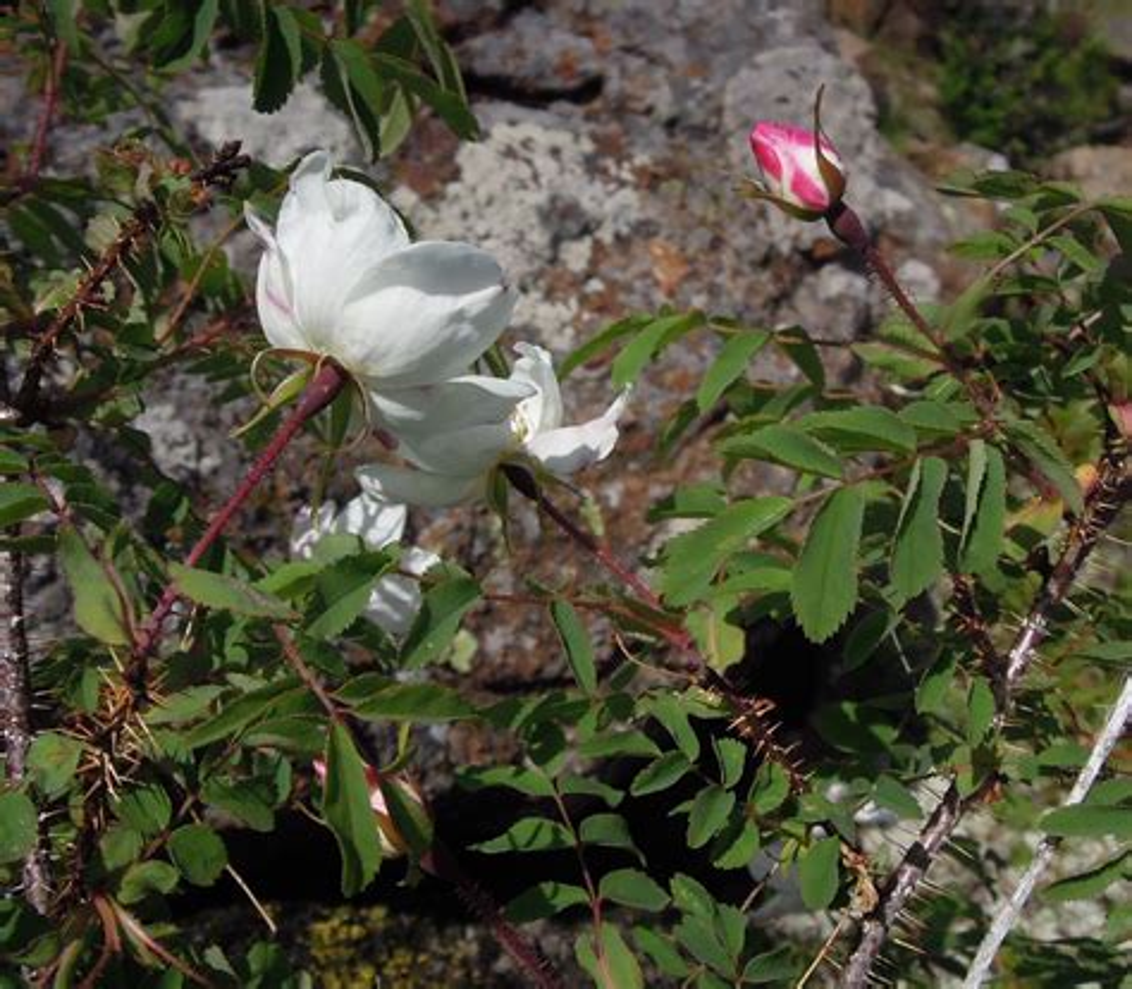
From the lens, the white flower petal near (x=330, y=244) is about 12 inches away.
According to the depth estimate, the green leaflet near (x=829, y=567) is 13 inches from the camera.
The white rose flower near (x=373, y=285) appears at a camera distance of 12 inches.
